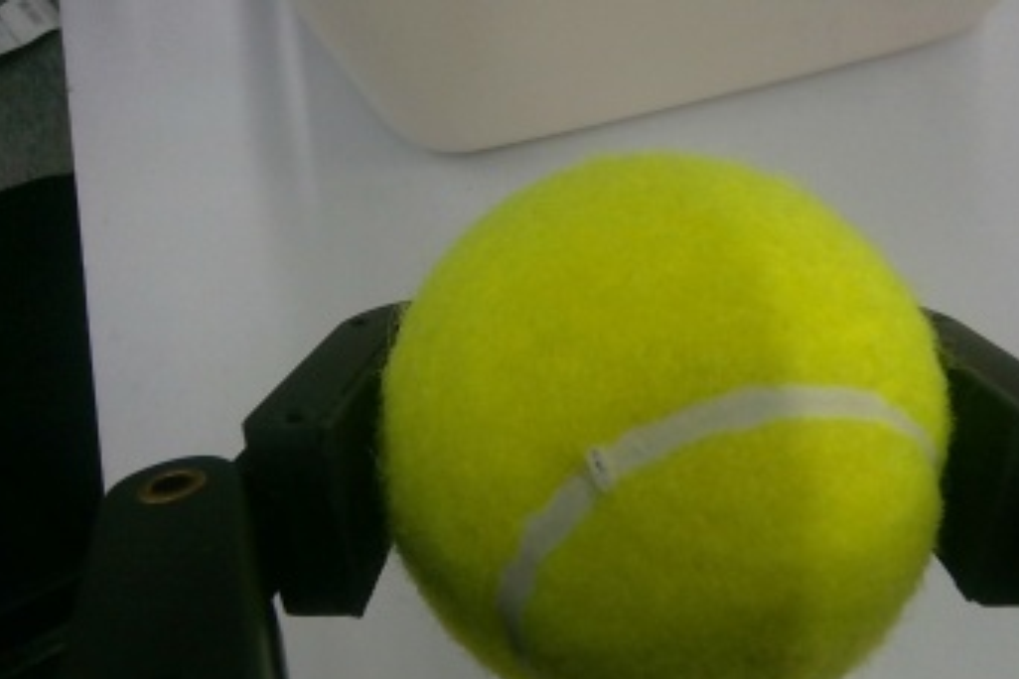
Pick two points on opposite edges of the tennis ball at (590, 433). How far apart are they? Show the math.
Physical size ≈ 6.4 cm
Endpoints: (382, 433), (946, 433)
Size in pixels = 946 − 382 = 564 px
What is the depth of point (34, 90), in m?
1.03
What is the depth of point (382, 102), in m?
0.22
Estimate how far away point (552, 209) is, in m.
0.07
